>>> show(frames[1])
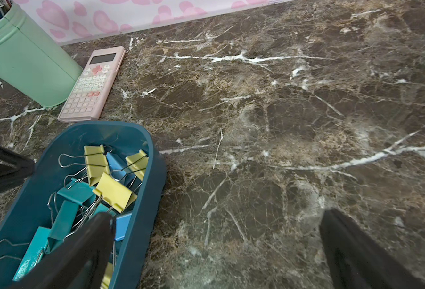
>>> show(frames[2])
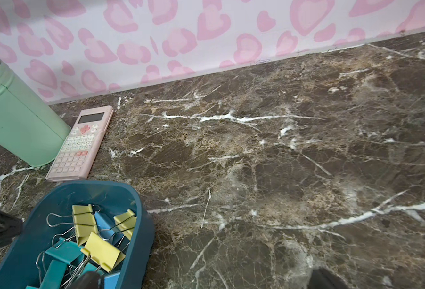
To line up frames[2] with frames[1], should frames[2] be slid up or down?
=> up
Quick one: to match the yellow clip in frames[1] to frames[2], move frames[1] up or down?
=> down
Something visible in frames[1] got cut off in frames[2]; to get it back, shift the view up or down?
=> down
